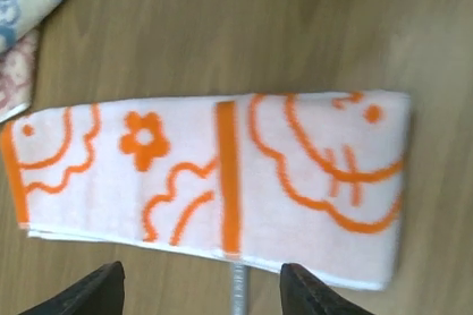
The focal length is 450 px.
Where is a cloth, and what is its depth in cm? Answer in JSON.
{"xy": [254, 180], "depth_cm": 30.7}
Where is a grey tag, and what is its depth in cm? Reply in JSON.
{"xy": [239, 272], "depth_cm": 33.5}
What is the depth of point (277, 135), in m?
0.28
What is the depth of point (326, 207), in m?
0.28
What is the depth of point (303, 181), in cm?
28.5
